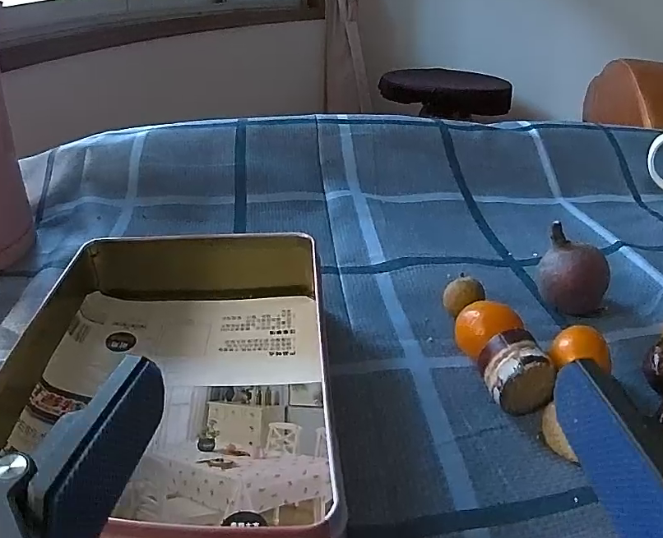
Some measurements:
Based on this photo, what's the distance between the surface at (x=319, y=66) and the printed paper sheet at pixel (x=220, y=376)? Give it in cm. Roughly 238.9 cm.
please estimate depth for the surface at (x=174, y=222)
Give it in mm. Roughly 413 mm.
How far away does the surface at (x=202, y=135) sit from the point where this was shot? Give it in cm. Roughly 47.3 cm.
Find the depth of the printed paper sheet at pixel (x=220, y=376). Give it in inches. Roughly 10.2 in.
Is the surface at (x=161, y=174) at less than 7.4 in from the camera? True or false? False.
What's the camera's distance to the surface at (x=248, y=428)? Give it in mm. Roughly 228 mm.
